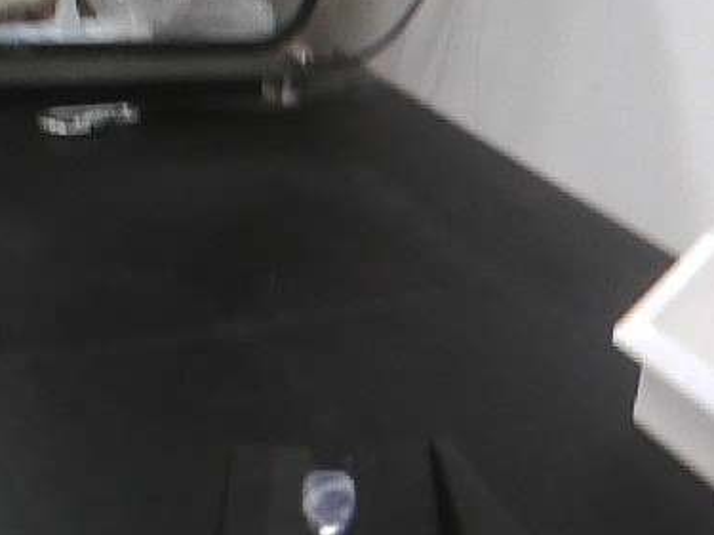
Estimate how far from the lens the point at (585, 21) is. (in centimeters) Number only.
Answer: 82.6
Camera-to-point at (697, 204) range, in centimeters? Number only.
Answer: 74.5
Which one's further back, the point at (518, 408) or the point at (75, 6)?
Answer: point at (75, 6)
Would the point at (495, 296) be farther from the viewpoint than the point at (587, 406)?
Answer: yes
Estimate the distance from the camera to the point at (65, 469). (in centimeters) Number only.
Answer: 43.8
